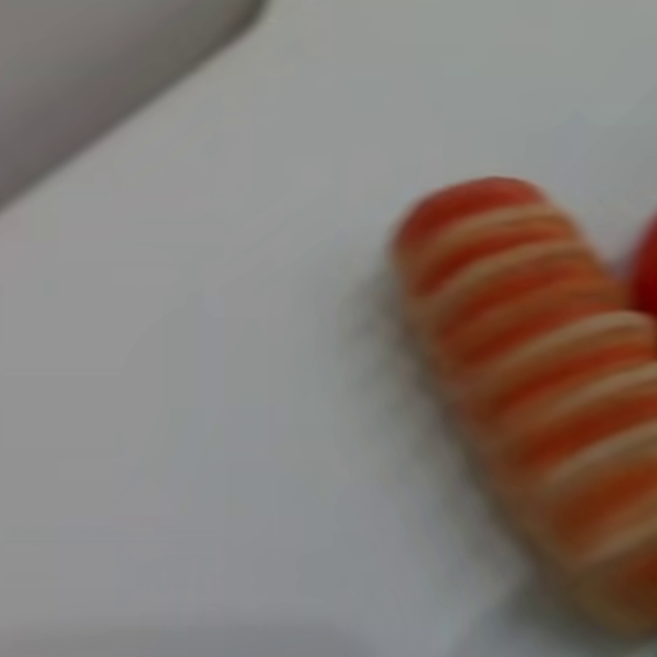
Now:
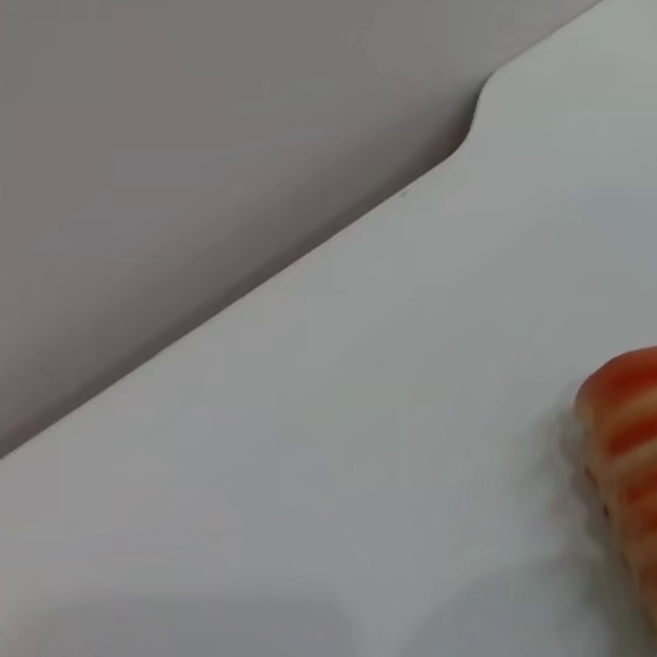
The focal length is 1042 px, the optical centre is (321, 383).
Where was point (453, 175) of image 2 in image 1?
[260, 51]
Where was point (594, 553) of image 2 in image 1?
[424, 406]
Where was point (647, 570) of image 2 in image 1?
[471, 406]
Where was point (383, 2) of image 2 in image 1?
out of view
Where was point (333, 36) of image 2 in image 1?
out of view
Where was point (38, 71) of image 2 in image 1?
out of view
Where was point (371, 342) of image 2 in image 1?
[180, 223]
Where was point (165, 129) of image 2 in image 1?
out of view
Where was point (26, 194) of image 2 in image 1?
out of view
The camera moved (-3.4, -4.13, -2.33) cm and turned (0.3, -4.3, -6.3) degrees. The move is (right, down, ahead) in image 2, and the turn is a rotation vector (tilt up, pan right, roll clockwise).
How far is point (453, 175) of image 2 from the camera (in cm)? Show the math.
In image 1: (260, 51)
Lens distortion: small
Corrected for the turn = (260, 51) rotated by (-0.3, 4.3, 6.3) degrees = (375, 57)
Disparity in y = 57 - 175 = -118 px
Pixels from centre = 57 - 383 = -326 px
Depth = (focal length * move down - pixels from centre * move ahead) / disparity = (1042 * (-4.13) - (-326) * (-2.33)) / (-118) = (-4303.46 - 759.58) / (-118) = -5063.04 / (-118) = 42.9 cm
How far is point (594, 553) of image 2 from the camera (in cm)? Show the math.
In image 1: (424, 406)
Lens distortion: small
Corrected for the turn = (424, 406) rotated by (-0.3, 4.3, 6.3) degrees = (500, 427)
Disparity in y = 427 - 553 = -126 px
Pixels from centre = 427 - 383 = 44 px
Depth = (focal length * move down - pixels from centre * move ahead) / disparity = (1042 * (-4.13) - 44 * (-2.33)) / (-126) = (-4303.46 - (-102.52)) / (-126) = -4200.94 / (-126) = 33.3 cm
